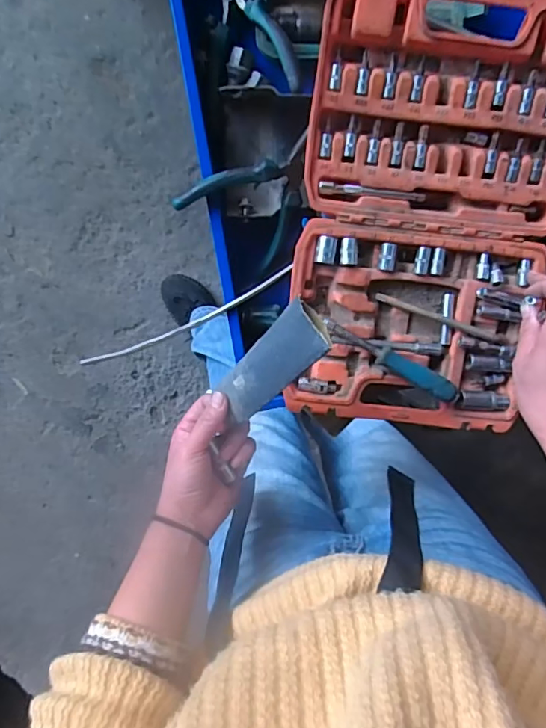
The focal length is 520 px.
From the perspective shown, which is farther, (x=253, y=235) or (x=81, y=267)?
(x=81, y=267)

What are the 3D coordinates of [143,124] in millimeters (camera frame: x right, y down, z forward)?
(-277, -514, 1112)

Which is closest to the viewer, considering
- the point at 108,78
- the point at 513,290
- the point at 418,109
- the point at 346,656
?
the point at 346,656

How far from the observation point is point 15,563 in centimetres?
140.2

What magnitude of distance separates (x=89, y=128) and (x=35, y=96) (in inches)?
5.22

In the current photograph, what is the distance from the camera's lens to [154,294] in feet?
4.016

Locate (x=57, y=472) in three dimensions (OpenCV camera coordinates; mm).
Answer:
(-557, 281, 1337)

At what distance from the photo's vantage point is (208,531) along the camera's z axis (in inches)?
18.04

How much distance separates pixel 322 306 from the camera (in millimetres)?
523

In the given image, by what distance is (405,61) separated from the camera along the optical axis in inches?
17.64

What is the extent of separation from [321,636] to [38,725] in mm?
205

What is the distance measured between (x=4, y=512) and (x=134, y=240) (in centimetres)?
79.8

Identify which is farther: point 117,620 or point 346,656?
point 117,620

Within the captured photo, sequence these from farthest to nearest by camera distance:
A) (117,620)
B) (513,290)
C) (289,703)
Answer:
(513,290) > (117,620) > (289,703)

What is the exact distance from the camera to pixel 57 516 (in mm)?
1365

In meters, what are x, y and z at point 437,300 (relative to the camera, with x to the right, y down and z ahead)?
(0.165, -0.064, 0.520)

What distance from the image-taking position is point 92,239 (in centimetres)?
118.9

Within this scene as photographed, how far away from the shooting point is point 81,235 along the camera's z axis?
46.85 inches

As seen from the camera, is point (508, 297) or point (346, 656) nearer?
point (346, 656)

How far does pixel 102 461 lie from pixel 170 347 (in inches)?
13.86

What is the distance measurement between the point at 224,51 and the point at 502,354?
1.327 ft

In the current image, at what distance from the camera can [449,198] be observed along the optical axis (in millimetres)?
482

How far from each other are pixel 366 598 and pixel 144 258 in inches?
40.08
